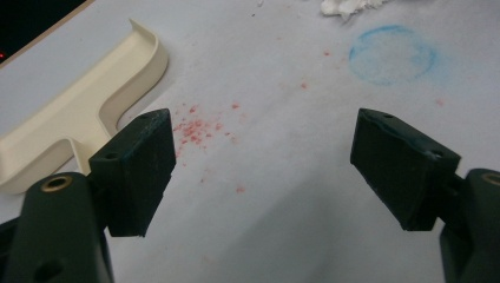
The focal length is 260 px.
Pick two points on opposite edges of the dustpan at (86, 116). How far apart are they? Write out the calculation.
Physical span: about 15.7 cm
Edges: (4, 192), (163, 46)
Span in the image = sqrt((163 - 4)^2 + (192 - 46)^2) = 216 px
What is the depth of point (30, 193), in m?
0.07
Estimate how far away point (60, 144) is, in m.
0.18
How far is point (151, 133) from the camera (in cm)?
8.9
